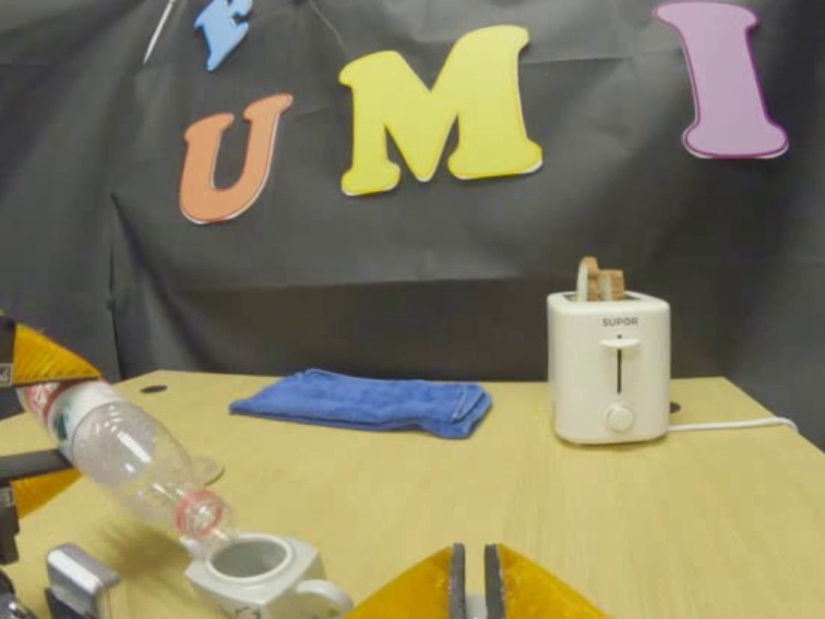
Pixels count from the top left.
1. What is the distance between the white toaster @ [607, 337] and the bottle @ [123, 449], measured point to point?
Approximately 0.42 meters.
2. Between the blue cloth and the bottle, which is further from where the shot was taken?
The blue cloth.
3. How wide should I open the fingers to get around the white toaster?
Approximately 0.13 meters.
